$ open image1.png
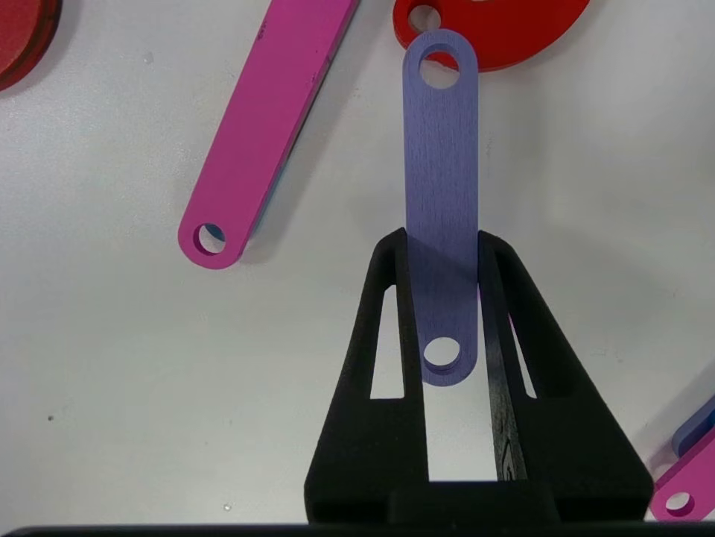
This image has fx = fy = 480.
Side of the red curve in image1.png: right.
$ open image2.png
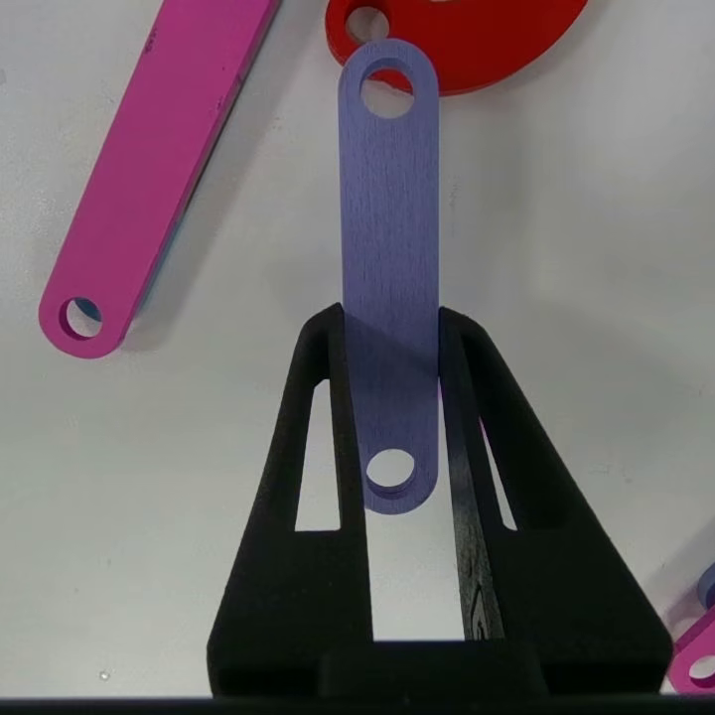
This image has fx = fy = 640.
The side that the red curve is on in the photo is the right.
